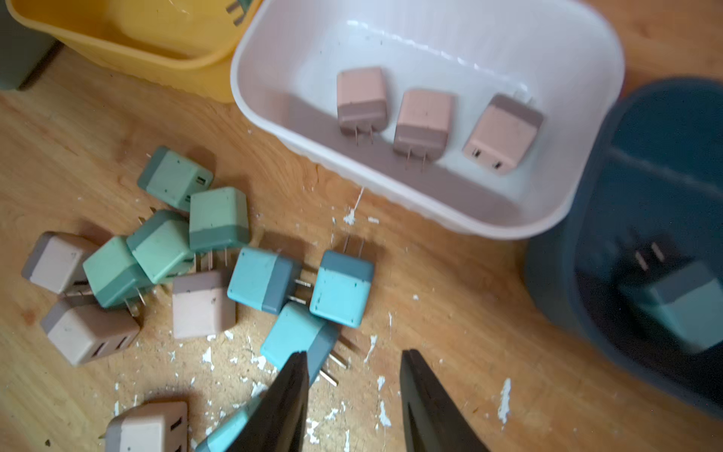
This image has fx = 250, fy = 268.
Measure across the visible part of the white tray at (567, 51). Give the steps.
True size ~ 22.6 cm
Edge pixels: (249, 119), (603, 119)
Size in pixels = 603 - 249 = 354 px
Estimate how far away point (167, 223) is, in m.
0.21
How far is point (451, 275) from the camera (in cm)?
20.5
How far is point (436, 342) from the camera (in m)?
0.20
